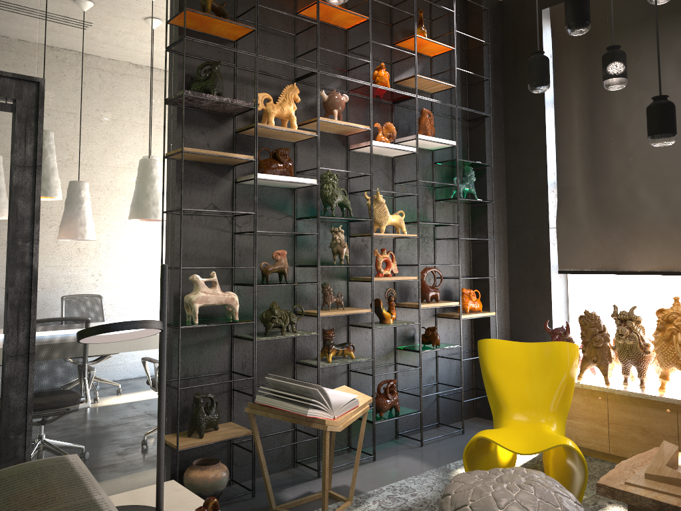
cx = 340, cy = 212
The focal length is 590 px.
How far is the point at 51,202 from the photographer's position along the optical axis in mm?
3239

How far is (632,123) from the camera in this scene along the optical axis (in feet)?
15.4

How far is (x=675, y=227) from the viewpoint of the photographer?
14.5ft

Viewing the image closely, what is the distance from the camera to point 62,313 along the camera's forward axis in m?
3.24

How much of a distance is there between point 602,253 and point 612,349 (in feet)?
3.11

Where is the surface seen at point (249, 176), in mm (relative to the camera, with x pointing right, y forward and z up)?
(-590, 3797, 234)

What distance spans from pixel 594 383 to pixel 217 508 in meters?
3.71

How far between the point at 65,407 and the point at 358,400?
65.1 inches

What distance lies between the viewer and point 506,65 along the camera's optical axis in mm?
5643

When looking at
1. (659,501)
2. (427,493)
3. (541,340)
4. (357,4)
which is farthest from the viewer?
(541,340)

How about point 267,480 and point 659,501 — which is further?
point 267,480

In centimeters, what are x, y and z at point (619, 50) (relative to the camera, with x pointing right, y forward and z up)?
(149, 315, 87)

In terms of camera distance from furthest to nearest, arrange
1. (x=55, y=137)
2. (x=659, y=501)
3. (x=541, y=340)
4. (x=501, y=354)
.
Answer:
(x=541, y=340) > (x=501, y=354) > (x=55, y=137) > (x=659, y=501)

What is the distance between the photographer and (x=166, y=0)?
368 centimetres

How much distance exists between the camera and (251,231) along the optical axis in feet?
12.2

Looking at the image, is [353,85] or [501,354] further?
[353,85]

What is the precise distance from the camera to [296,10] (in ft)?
14.2

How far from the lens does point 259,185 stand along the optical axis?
4.04 meters

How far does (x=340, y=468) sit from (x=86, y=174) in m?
2.55

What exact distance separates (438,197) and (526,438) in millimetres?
2282

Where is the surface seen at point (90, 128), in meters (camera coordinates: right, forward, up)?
(-1.44, 3.40, 0.49)

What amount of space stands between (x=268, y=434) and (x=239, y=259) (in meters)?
1.19

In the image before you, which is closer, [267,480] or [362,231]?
[267,480]
